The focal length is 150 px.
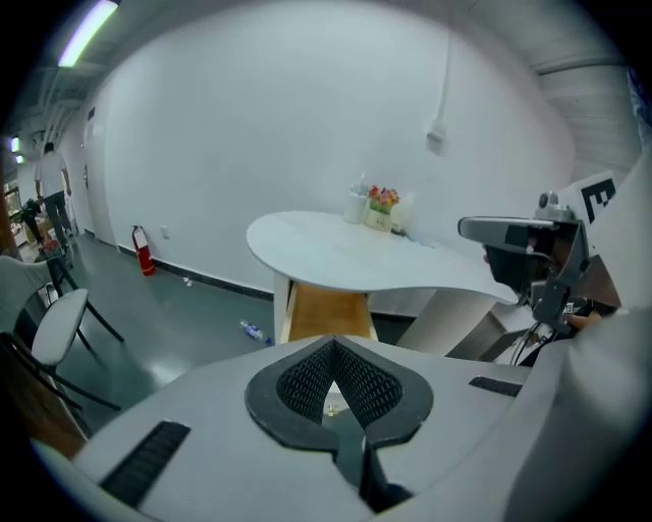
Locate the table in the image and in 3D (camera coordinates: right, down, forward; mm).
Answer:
[357,255], at (72, -12, 418)

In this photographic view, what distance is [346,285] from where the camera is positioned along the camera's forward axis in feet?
0.958

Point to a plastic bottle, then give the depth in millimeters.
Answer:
(255, 331), 856 millimeters

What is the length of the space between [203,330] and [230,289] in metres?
0.392

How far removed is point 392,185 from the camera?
73.1cm

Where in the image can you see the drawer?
[327,312]

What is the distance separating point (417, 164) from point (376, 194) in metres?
0.320

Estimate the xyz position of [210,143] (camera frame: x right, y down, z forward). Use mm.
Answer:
(-686, -665, 620)

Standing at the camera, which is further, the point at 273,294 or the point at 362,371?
the point at 273,294

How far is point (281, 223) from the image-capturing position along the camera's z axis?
0.501 meters

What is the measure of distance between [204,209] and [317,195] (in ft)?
2.454

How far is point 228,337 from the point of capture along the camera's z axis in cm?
83.1

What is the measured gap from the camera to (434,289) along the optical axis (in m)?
0.364

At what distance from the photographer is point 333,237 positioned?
49.7cm

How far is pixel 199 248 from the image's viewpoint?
3.114ft

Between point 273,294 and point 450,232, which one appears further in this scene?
point 273,294

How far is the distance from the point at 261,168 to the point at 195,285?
111.2 centimetres

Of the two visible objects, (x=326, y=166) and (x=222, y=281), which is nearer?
(x=326, y=166)

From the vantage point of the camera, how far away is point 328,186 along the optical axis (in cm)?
74.6

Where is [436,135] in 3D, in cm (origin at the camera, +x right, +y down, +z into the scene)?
(53.4, -62.9, 55.9)
